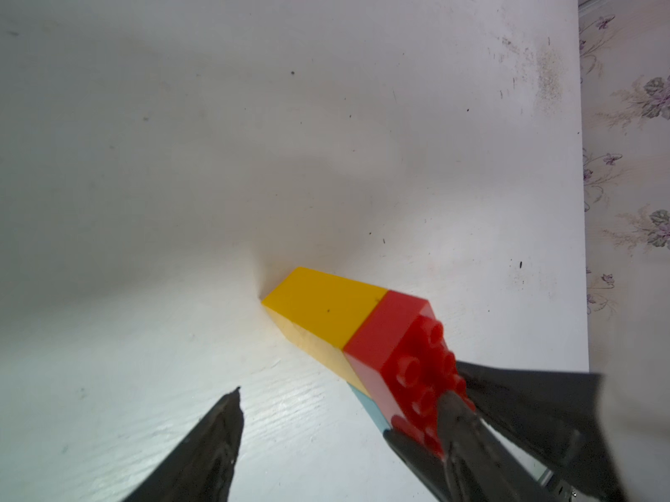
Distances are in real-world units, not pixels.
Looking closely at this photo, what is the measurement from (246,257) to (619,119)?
0.717 meters

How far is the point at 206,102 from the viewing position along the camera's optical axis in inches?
6.04

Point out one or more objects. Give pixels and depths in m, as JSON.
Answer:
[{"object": "yellow plastic bar", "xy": [322, 304], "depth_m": 0.140}]

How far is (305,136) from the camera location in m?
0.186

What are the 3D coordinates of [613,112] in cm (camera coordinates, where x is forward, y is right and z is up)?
(51.6, 52.7, 24.6)

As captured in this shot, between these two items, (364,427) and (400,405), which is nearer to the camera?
(400,405)

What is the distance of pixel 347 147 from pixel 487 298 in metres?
0.232

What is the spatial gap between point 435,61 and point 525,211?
22.7cm

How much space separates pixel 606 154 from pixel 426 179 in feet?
1.741

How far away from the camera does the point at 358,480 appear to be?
0.704 feet

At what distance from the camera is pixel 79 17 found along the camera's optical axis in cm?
12.5

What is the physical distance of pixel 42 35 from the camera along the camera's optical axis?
0.119 m

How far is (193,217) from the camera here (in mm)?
151

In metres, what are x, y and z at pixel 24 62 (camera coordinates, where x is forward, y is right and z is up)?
(0.116, -0.126, 0.072)

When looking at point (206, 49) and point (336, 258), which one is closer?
point (206, 49)

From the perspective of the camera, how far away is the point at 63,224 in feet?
0.404

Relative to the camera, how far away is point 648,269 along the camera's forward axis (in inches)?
19.72

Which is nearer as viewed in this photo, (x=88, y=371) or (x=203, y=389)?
(x=88, y=371)
